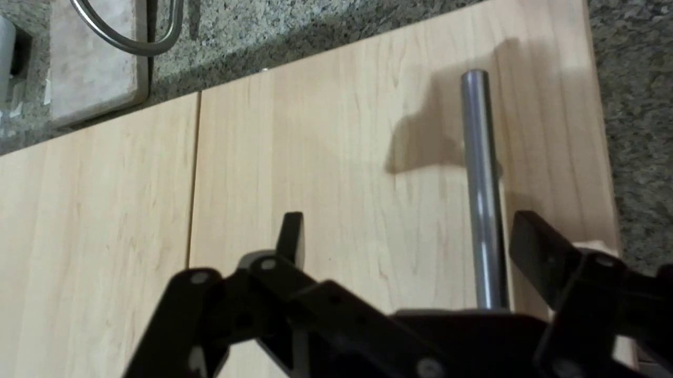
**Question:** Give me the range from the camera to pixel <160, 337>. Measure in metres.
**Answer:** 0.085

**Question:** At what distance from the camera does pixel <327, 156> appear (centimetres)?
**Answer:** 23.2

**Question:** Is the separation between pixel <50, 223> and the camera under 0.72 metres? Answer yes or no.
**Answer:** Yes.

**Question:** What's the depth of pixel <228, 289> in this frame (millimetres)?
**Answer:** 110

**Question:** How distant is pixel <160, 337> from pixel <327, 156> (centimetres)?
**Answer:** 16.0

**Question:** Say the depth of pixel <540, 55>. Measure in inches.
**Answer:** 7.3

